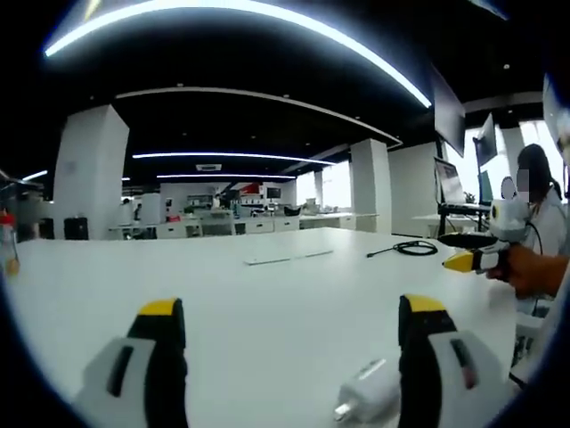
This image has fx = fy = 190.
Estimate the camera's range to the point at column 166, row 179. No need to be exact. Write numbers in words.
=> Seventeen feet
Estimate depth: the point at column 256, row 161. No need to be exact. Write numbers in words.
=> Nineteen feet
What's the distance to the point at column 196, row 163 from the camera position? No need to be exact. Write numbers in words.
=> Seventeen feet
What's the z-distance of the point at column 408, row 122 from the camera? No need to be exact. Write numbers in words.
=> Eleven feet
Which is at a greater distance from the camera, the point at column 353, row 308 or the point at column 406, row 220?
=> The point at column 406, row 220
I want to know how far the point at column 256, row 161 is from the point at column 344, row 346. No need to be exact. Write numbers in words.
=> Twenty feet
